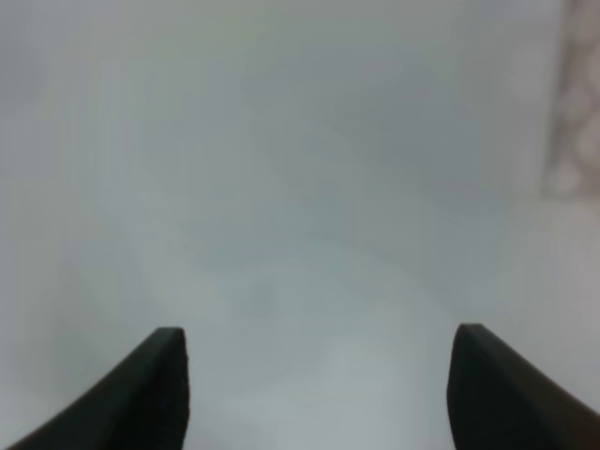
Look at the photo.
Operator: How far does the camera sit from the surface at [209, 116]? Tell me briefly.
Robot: 28.0 centimetres or so.
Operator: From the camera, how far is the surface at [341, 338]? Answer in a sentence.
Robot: The surface at [341, 338] sits about 33.1 centimetres away.
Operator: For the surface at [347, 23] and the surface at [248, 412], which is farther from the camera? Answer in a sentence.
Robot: That's the surface at [248, 412].
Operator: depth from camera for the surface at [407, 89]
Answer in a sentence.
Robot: It's about 28.3 centimetres away.
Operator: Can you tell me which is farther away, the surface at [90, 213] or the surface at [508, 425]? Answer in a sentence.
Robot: The surface at [90, 213] is deeper.
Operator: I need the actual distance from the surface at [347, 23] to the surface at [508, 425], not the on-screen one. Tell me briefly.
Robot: Approximately 21.8 centimetres.
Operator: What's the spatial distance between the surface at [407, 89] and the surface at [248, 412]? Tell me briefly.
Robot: Estimated: 20.8 centimetres.
